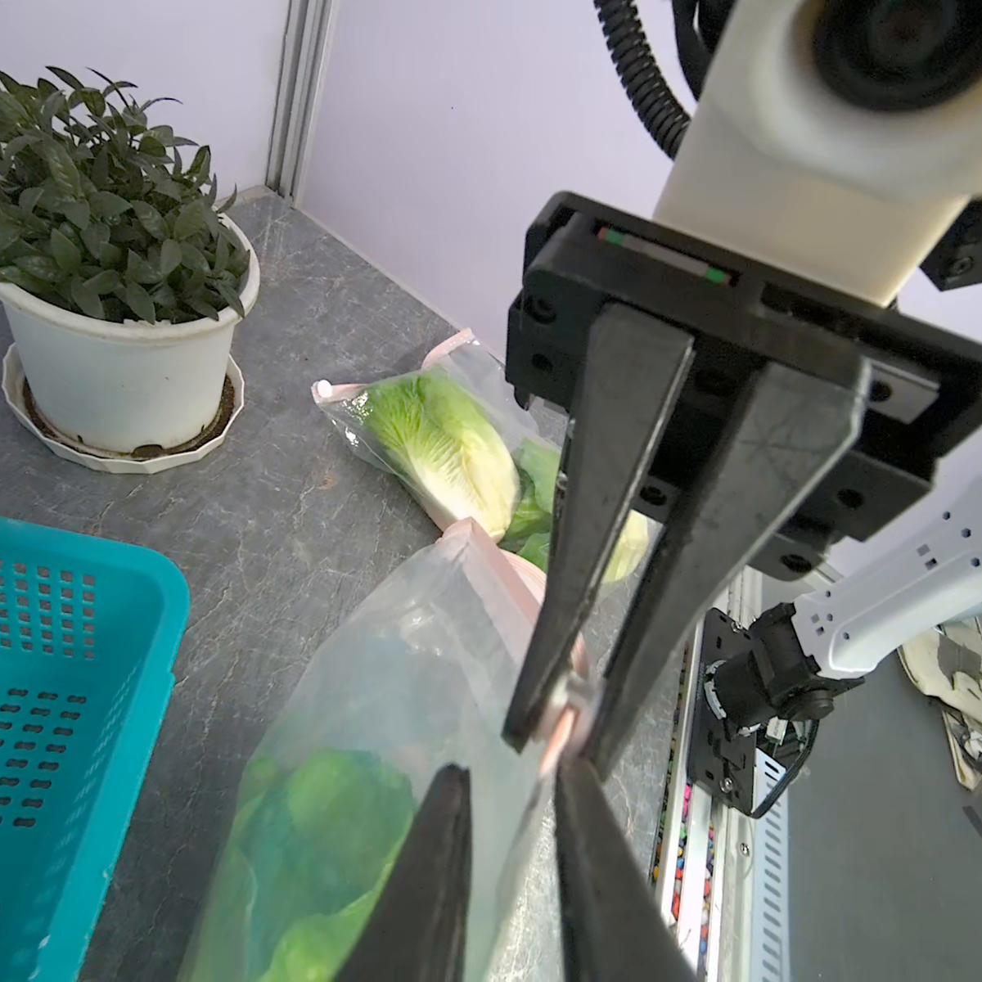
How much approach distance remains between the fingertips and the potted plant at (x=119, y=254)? Roughly 308 mm ahead of the tips.
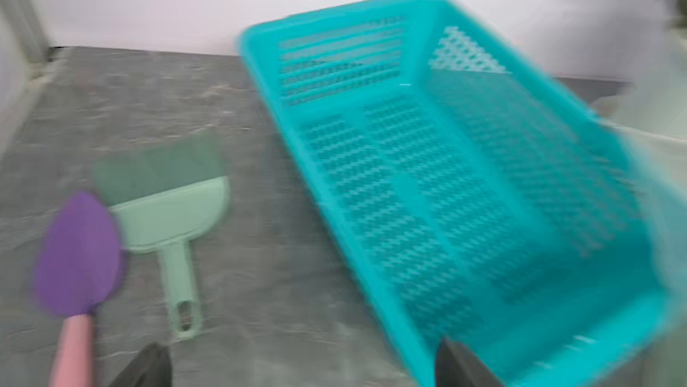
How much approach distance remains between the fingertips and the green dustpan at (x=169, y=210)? Roughly 238 mm ahead of the tips.
